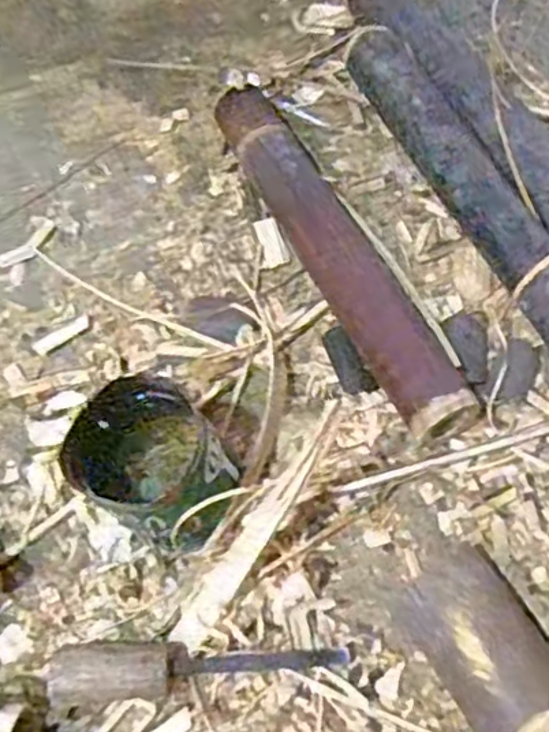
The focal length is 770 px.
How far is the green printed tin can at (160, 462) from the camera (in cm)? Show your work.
Opposite edges: (81, 409), (228, 508)
Real size ≈ 13.8 cm
Size in pixels = √((228 - 81)² + (508 - 409)²) = 177 px
Distance = focal length × real size / size in pixels = 770 × 13.8 / 177 = 60.0 cm
